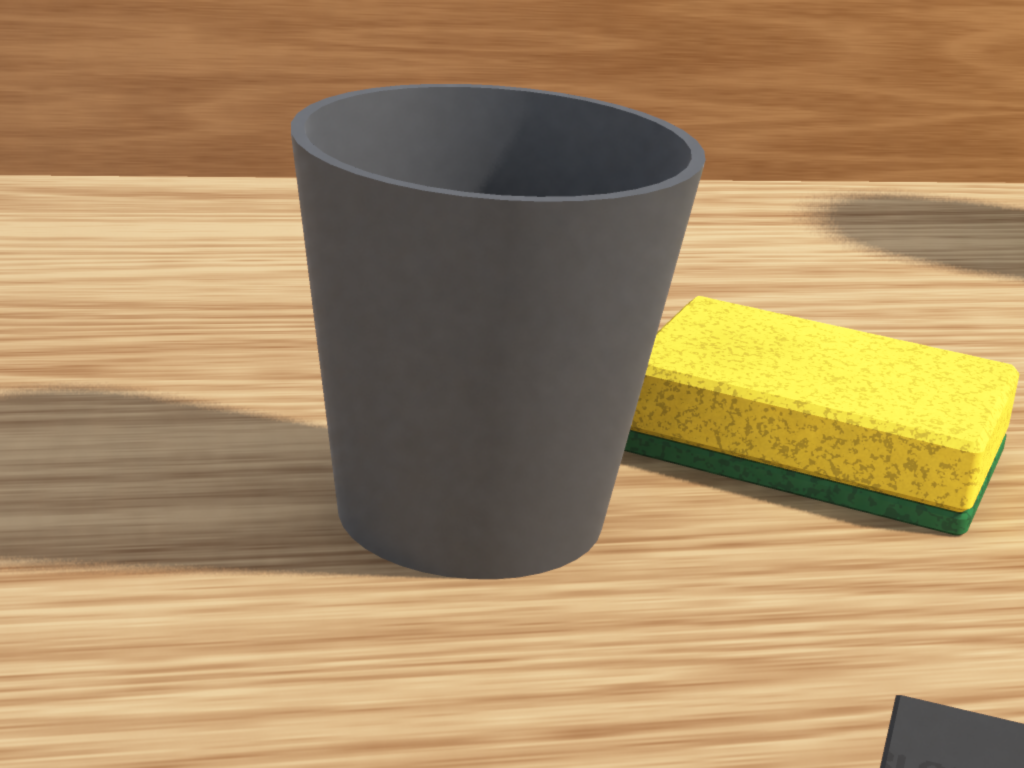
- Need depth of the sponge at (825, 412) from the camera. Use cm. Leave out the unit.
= 43.4
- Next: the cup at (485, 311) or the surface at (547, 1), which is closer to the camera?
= cup at (485, 311)
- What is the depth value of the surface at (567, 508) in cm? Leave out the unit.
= 39.2
